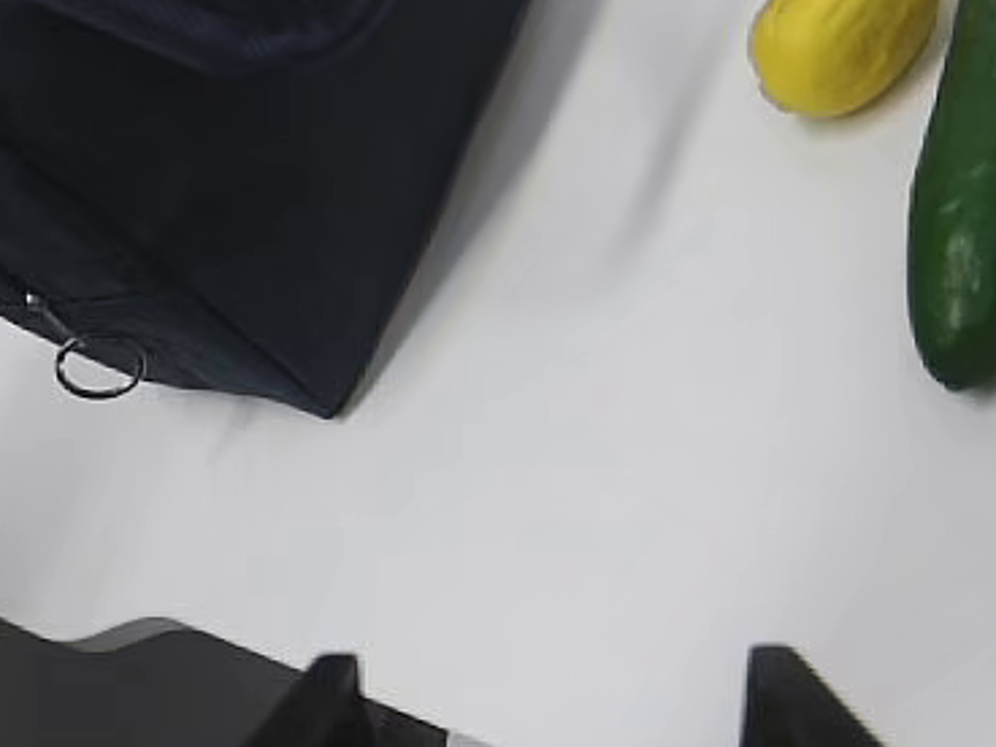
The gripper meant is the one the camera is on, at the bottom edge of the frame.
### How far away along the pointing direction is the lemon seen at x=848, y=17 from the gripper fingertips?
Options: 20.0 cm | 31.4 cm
31.4 cm

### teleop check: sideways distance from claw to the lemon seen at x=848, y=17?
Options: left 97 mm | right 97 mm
right 97 mm

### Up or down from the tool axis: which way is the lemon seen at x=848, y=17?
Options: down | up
up

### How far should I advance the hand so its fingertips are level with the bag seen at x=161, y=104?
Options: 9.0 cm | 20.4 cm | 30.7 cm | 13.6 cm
30.7 cm

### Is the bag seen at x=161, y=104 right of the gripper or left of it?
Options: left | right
left

